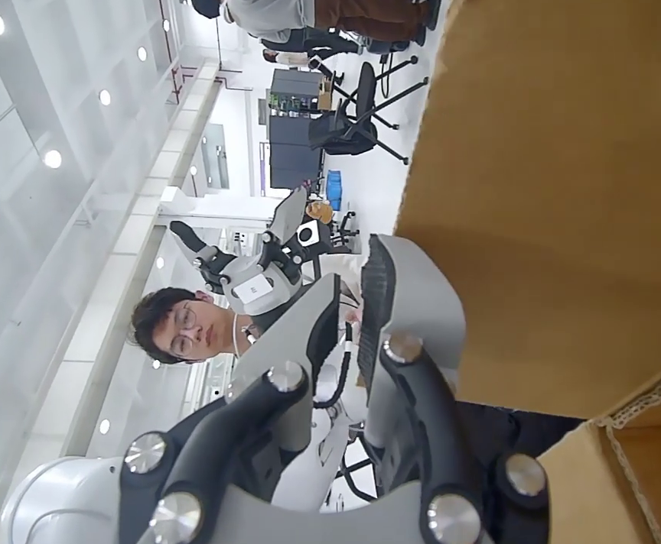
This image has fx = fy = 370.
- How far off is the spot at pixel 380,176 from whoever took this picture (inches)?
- 134 in
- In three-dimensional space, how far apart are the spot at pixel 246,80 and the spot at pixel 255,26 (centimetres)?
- 418 cm
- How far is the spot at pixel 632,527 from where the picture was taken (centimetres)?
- 14 cm
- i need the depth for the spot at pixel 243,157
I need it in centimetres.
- 606 cm
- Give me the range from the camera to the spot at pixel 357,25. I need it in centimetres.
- 230 cm
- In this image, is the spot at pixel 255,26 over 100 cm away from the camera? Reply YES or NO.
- YES
